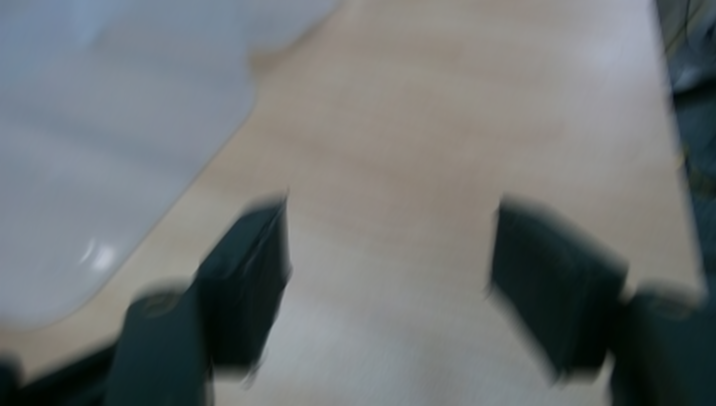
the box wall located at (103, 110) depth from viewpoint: 9.1 in.
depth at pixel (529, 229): 3.3 in.
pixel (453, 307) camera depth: 6.1 in.
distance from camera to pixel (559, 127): 8.7 in.
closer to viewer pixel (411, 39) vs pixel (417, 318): Pixel (417, 318).
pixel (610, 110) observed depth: 9.1 in.
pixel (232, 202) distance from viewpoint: 7.5 in.
